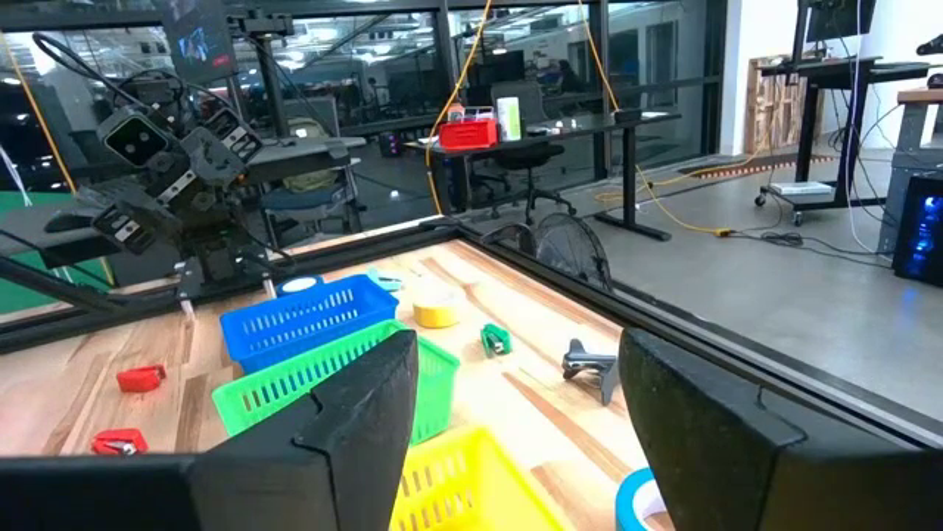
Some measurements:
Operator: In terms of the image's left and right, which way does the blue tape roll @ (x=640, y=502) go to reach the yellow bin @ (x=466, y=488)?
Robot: Left.
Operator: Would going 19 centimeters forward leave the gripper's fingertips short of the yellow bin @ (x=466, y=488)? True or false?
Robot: False.
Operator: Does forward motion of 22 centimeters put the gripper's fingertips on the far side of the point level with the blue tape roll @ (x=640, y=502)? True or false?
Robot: True.
